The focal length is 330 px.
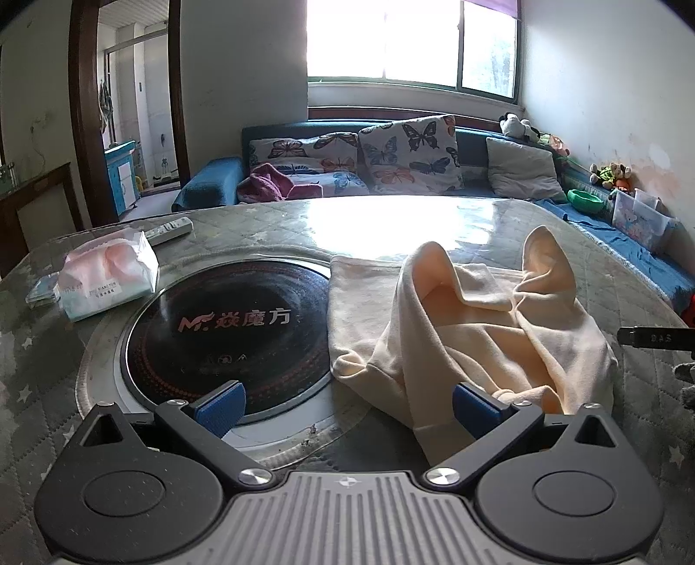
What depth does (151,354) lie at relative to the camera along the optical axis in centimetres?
25.4

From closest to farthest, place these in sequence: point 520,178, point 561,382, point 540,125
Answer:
point 561,382 → point 520,178 → point 540,125

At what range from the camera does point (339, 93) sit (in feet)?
7.102

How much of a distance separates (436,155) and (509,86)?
1758 mm

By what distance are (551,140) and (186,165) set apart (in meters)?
2.721

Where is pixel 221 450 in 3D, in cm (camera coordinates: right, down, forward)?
(-3.2, 3.7, 7.2)

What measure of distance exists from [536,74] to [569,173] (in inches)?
44.79

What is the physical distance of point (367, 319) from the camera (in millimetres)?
289

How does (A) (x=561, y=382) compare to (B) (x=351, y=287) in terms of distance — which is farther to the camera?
(B) (x=351, y=287)

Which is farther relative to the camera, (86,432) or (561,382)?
(561,382)

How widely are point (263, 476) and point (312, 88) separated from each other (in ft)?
8.872

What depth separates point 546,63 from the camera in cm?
184.5

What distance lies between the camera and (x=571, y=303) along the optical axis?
0.289 m

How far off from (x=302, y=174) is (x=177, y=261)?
1369 millimetres

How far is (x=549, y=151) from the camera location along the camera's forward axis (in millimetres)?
1834

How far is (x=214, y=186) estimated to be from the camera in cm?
115.5

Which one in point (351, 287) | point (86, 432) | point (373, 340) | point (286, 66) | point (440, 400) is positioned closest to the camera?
point (86, 432)

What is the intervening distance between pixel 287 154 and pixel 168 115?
117.67 inches

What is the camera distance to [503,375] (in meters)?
0.219

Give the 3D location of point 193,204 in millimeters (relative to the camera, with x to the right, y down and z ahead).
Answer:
(-599, -394, 1105)

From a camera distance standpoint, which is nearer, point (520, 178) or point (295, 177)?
point (295, 177)

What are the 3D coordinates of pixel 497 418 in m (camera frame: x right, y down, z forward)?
(0.051, 0.039, 0.099)

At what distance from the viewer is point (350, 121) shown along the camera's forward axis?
1804 mm
